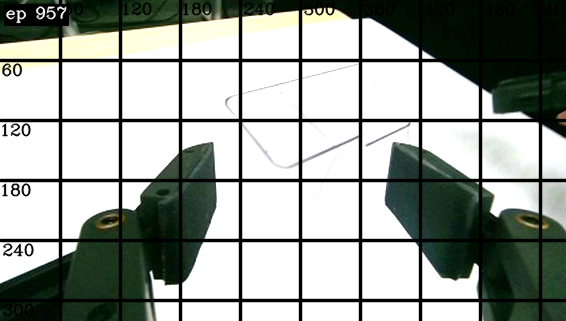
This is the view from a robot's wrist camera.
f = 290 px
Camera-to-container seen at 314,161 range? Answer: 15.5 cm
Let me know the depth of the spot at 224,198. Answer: 23.4 cm
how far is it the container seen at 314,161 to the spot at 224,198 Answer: 10.6 cm
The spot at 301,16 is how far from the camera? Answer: 55.4 cm
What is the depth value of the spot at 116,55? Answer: 37.3 cm
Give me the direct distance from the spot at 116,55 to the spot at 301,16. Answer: 33.9 cm
